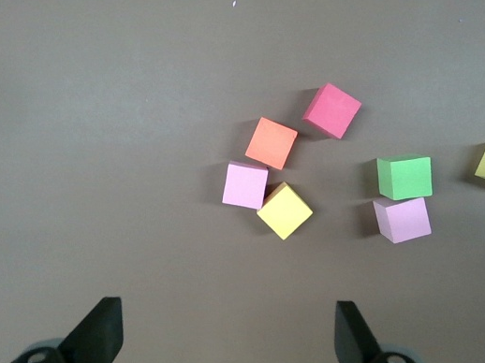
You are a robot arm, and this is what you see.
How much lateral travel brings the tool tip in line with the pink block located at <330, 112>?
Answer: Right: 12.6 cm
Along the tool's pointing axis, how far past the tip is the pink block located at <330, 112>?
Answer: 38.4 cm
In its own camera frame, must the tool tip rise or drop to point straight at the pink block located at <330, 112>?
Answer: Up
